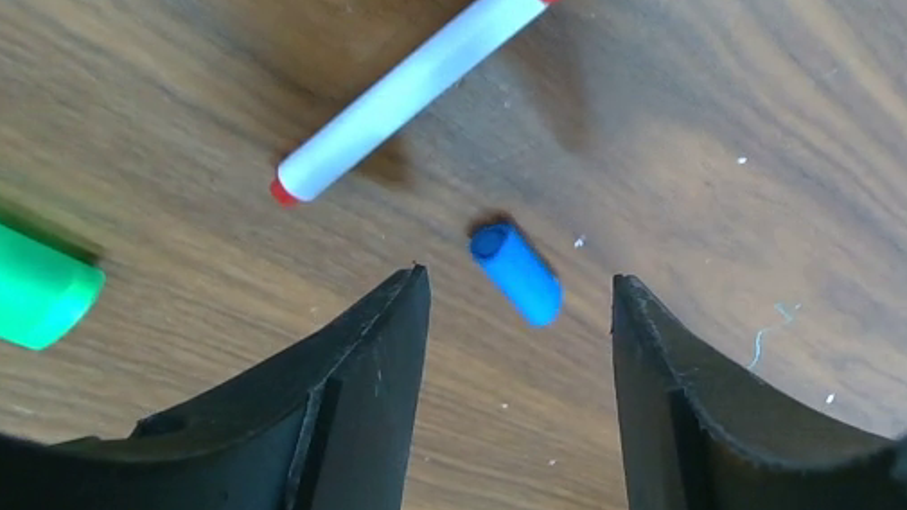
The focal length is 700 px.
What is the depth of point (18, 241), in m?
0.144
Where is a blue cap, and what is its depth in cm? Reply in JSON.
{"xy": [501, 252], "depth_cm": 17.2}
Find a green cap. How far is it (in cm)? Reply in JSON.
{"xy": [31, 291], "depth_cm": 14.4}
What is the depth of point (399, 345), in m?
0.119
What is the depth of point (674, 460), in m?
0.073
